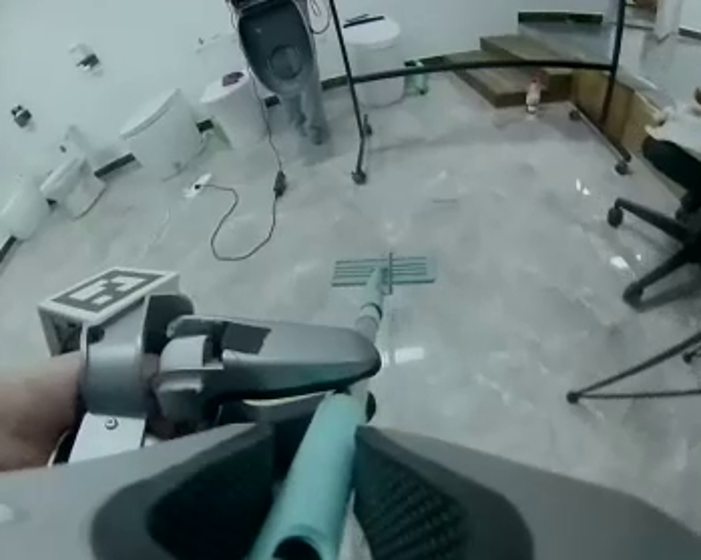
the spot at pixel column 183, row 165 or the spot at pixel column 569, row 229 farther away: spot at pixel column 183, row 165
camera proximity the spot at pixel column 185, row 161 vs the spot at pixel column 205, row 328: spot at pixel column 205, row 328
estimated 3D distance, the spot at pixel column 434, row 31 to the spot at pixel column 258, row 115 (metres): 1.56
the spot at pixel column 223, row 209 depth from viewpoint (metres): 1.50
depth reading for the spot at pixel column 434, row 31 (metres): 1.97
